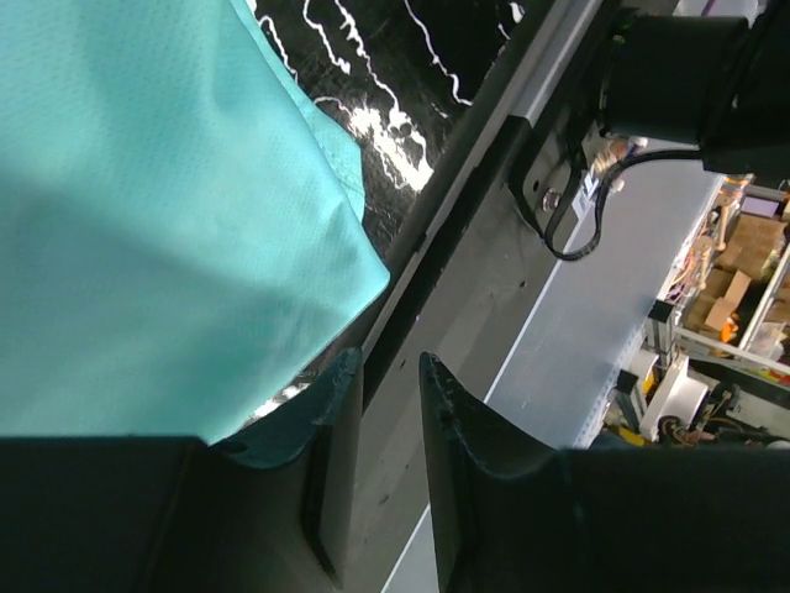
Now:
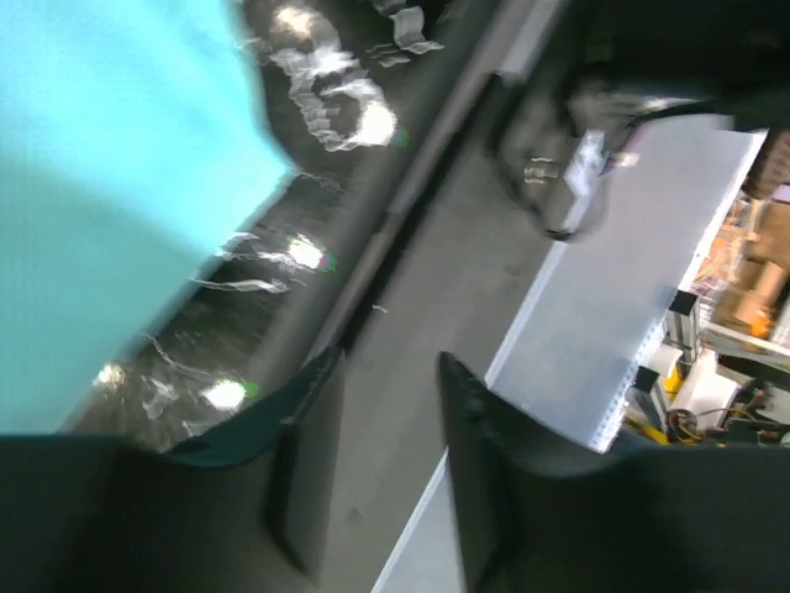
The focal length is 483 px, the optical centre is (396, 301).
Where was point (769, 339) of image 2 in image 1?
[737, 345]
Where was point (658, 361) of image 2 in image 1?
[637, 365]
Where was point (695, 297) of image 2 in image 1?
[671, 305]
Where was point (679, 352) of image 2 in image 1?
[656, 357]
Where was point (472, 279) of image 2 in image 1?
[487, 293]
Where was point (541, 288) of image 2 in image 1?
[542, 299]
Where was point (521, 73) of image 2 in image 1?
[530, 118]
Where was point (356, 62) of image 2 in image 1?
[412, 117]
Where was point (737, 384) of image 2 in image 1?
[708, 387]
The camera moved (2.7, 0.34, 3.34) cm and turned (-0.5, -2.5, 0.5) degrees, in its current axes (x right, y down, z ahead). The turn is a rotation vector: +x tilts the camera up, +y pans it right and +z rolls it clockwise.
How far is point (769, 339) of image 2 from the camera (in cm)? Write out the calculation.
In image 1: (737, 345)
Lens distortion: small
Without the rotation = (737, 345) rotated by (0.5, 2.5, -0.5) degrees = (770, 339)
Parallax in x = 770 - 769 = 1 px, too small to triangulate
Depth by eye ≈ 311.8 cm
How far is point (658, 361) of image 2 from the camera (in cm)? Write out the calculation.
In image 1: (637, 365)
Lens distortion: small
Without the rotation = (637, 365) rotated by (0.5, 2.5, -0.5) degrees = (664, 360)
Parallax in x = 664 - 658 = 6 px, too small to triangulate
Depth by eye ≈ 67.2 cm
